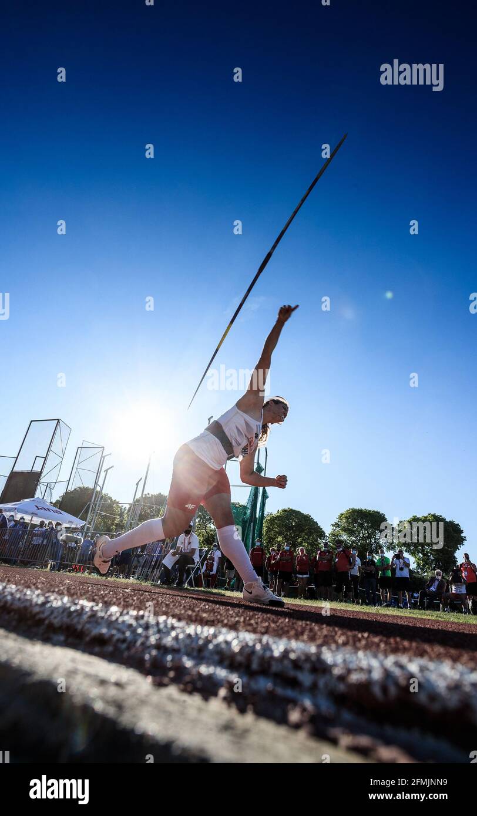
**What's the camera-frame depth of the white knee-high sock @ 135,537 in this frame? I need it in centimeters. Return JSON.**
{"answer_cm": 260.6}

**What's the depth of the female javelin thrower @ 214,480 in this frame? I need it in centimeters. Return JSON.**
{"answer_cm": 253.6}

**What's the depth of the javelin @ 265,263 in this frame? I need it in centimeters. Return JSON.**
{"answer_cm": 365.0}

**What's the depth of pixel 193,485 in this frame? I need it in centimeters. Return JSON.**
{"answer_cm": 241.8}

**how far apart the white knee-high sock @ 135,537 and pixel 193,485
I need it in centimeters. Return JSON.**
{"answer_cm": 49.8}

